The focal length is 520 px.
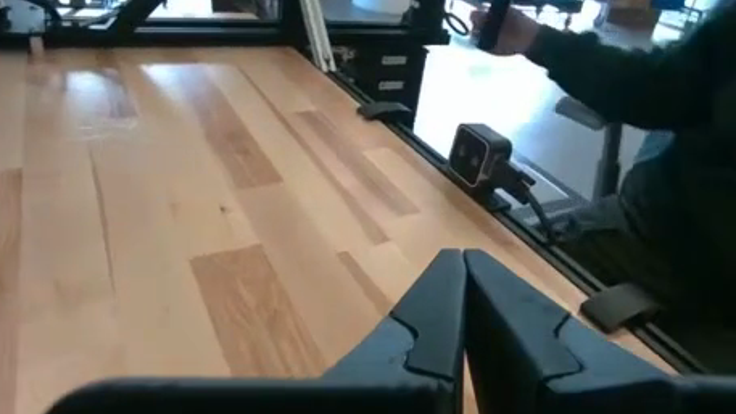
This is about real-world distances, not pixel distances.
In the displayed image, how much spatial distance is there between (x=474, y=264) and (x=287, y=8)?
75.0 cm

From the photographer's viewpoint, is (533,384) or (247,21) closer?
(533,384)

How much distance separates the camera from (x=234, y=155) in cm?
49.0

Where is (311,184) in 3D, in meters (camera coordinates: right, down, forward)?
(-0.048, -0.020, 0.460)

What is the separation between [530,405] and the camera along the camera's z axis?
6.2 cm

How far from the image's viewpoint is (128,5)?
2.230ft

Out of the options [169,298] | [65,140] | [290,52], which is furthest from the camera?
[290,52]

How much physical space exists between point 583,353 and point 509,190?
39.7 cm

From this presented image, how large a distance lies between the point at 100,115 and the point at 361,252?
12.41 inches

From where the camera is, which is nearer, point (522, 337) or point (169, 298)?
point (522, 337)

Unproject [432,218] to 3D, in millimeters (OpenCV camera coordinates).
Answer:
(55, 9, 435)

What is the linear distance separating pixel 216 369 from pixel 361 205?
191mm

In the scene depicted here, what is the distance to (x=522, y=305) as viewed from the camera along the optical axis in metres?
0.08

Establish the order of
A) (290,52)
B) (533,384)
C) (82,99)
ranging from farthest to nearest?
1. (290,52)
2. (82,99)
3. (533,384)

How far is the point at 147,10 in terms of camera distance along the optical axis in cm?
68.8

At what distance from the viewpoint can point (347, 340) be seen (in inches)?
12.40

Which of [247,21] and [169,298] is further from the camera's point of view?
[247,21]

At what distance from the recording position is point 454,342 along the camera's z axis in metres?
0.07

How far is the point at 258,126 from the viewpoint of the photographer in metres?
0.55

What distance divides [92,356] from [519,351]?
11.08 inches

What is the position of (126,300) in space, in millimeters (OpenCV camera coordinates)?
(-142, 55, 325)

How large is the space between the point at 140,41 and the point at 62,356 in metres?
0.53

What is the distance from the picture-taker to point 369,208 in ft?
1.43
